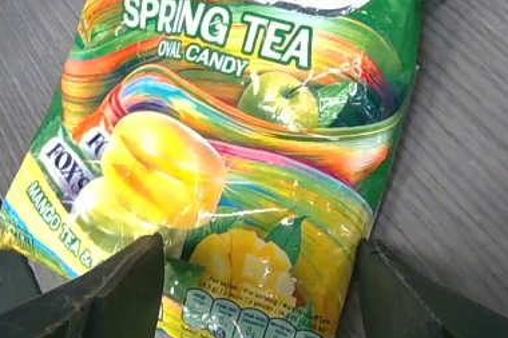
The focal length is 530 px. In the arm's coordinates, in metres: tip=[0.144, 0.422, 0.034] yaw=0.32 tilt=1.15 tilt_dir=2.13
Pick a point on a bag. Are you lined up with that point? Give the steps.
Bag: pixel (225, 118)
Spot straight below the gripper: (256, 253)
Gap right in the image ≈ -0.006 m
Gap up in the image ≈ 0.039 m
Image right, in the arm's axes = (cos(yaw), sin(yaw)) = (cos(0.32), sin(0.32)) = (0.949, 0.315)
Image up, in the arm's axes = (-sin(yaw), cos(yaw)) = (-0.315, 0.949)
Move = gap right × image right + gap up × image up = -0.006 × (0.949, 0.315) + 0.039 × (-0.315, 0.949) = (-0.018, 0.035) m
New position = tip + move = (0.144, 0.422) + (-0.018, 0.035) = (0.126, 0.457) m
Length of the move = √((-0.018)² + 0.035²) = 0.039 m
Lined up (within 0.02 m)? 0.039 ≥ 0.02, so no
